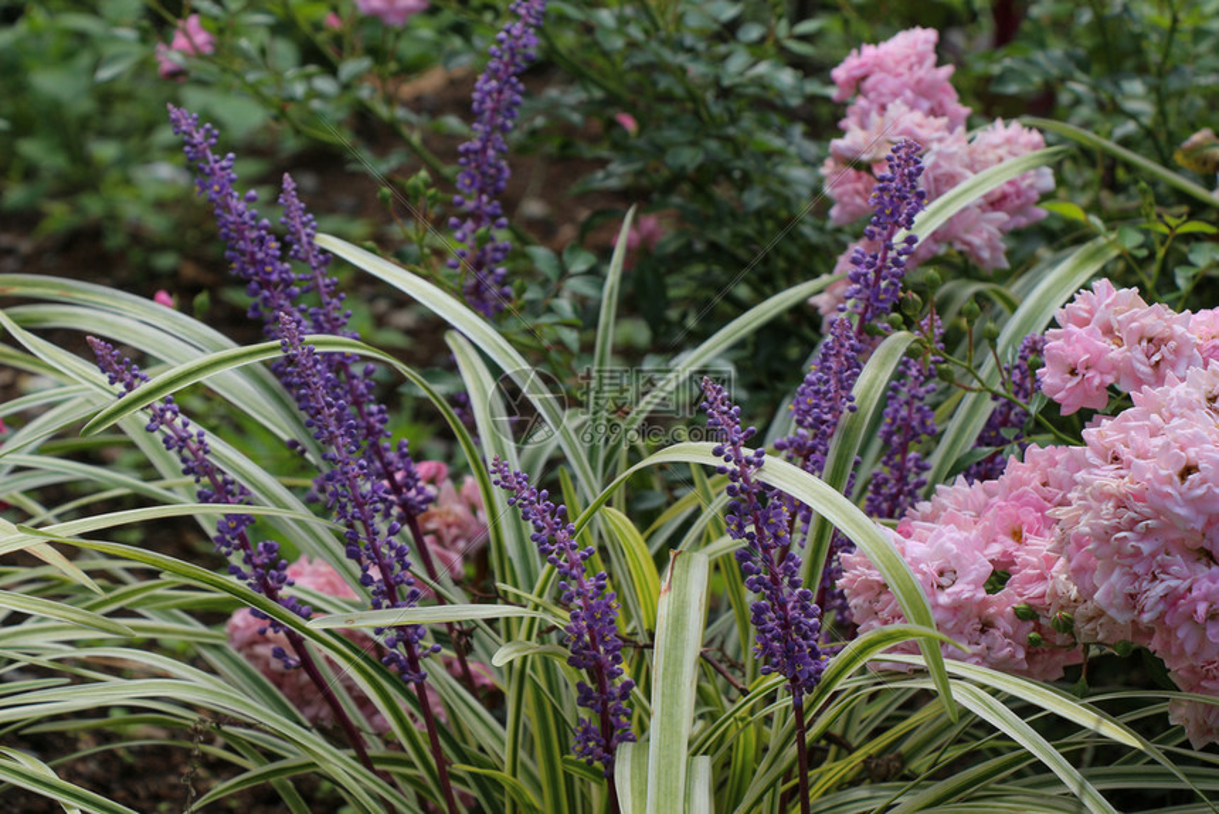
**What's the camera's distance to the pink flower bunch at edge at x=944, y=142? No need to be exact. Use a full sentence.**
From where the picture was taken, the pink flower bunch at edge at x=944, y=142 is about 81 cm away.

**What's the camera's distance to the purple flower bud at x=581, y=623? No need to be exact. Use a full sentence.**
From where the picture was taken, the purple flower bud at x=581, y=623 is about 62 cm away.

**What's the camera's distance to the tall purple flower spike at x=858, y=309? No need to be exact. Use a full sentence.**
From where the picture was taken, the tall purple flower spike at x=858, y=309 is about 71 cm away.

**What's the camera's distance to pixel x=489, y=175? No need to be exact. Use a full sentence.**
From where the picture was taken, pixel x=489, y=175 is about 82 cm away.

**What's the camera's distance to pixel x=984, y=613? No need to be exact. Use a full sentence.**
From where the picture was taken, pixel x=984, y=613 is about 65 cm away.

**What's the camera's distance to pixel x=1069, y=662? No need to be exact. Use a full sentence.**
From where the picture was taken, pixel x=1069, y=662 is about 66 cm away.

